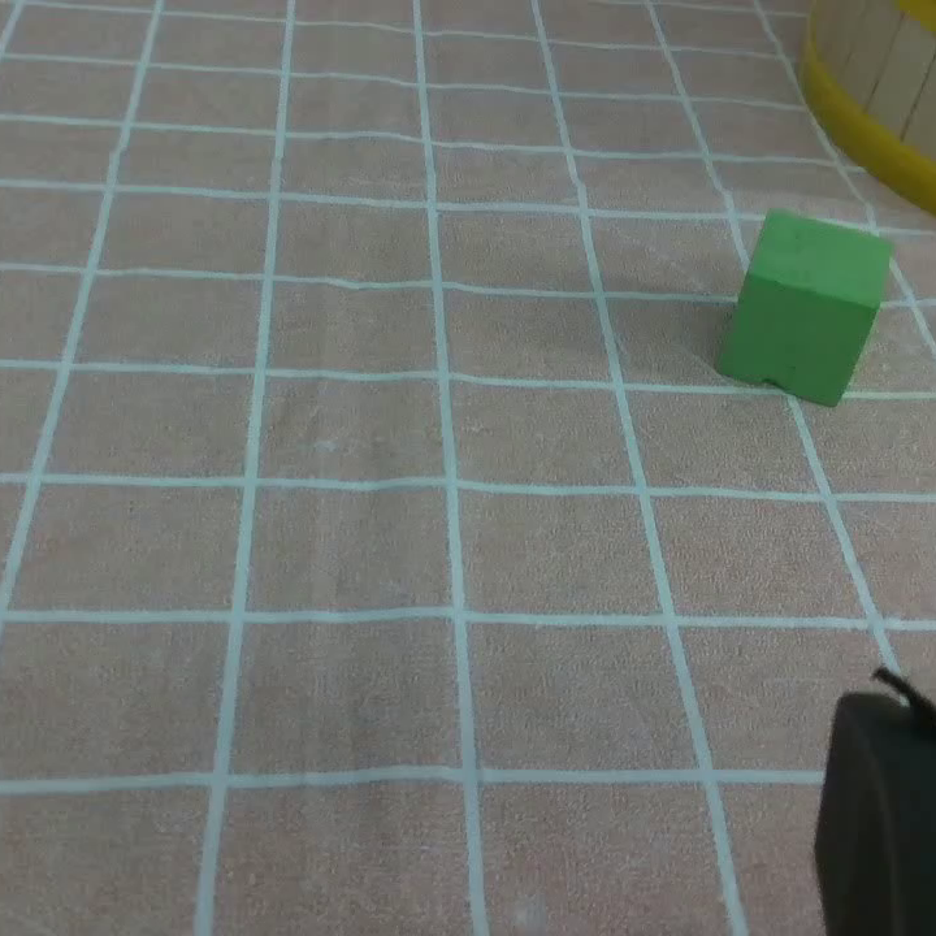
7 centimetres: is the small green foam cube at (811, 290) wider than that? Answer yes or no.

no

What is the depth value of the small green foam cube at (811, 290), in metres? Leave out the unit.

0.309

